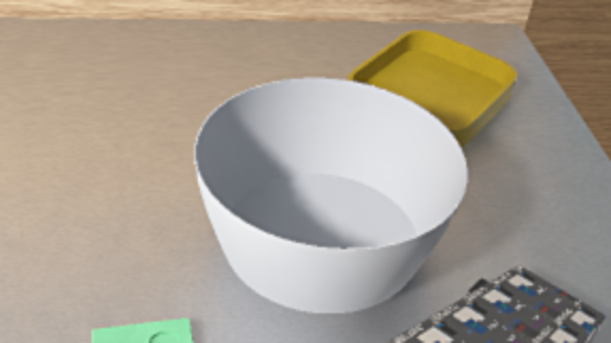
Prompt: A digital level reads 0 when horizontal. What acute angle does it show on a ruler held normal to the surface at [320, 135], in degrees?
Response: 15

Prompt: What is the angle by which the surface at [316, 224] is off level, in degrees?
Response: 0

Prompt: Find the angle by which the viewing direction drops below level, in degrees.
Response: 39

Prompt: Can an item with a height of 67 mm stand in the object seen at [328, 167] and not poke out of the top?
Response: yes

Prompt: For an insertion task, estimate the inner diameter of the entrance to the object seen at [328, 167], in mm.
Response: 229

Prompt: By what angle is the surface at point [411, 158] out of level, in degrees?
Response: 76

